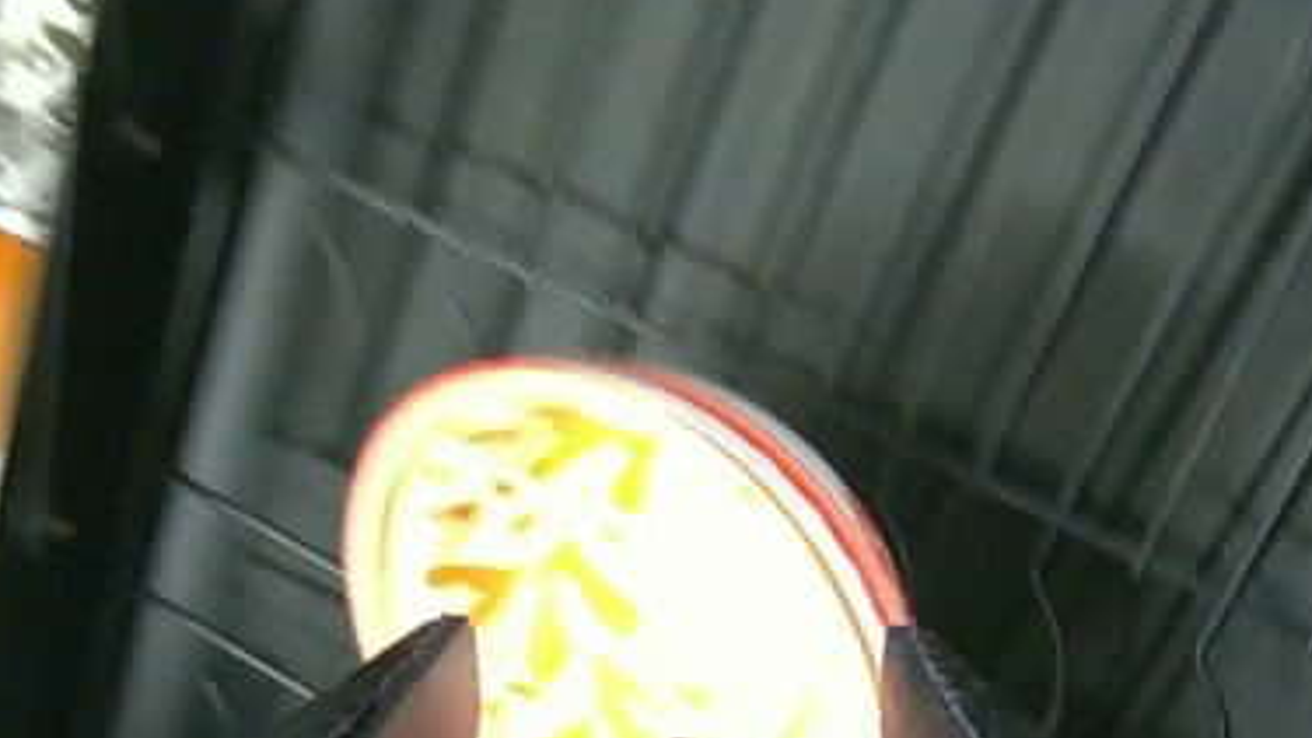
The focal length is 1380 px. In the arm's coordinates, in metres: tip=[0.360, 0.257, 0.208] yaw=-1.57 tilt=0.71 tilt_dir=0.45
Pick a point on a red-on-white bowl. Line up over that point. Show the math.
Red-on-white bowl: at (666, 571)
Going straight down, the gripper lands at: (980, 383)
Gap right in the image ≈ -0.046 m
Gap up in the image ≈ -0.028 m
Image right, in the arm's axes = (cos(yaw), sin(yaw)) = (cos(-1.57), sin(-1.57)) = (0.001, -1.000)
Image up, in the arm's axes = (-sin(yaw), cos(yaw)) = (1.000, 0.001)
Move = gap right * image right + gap up * image up = -0.046 * (0.001, -1.000) + (-0.028) * (1.000, 0.001) = (-0.028, 0.046) m
Goal = tip + move = (0.360, 0.257) + (-0.028, 0.046) = (0.332, 0.303) m
Distance to move = sqrt((-0.028)^2 + 0.046^2) = 0.054 m
Already lined up (within 0.02 m)? 0.054 >= 0.02, so no
